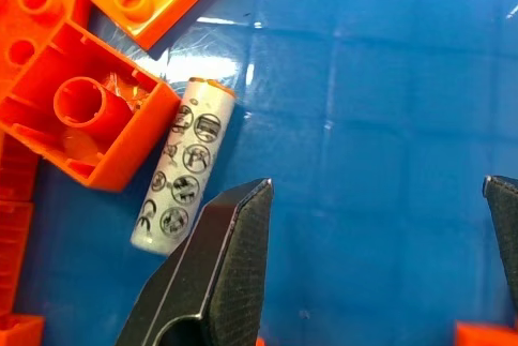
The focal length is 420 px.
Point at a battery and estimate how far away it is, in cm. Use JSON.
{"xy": [173, 197], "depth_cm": 11.2}
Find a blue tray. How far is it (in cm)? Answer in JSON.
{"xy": [404, 68], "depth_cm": 13.5}
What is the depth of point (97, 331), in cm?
11.5
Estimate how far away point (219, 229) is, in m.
0.073
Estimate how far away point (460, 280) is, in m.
0.124
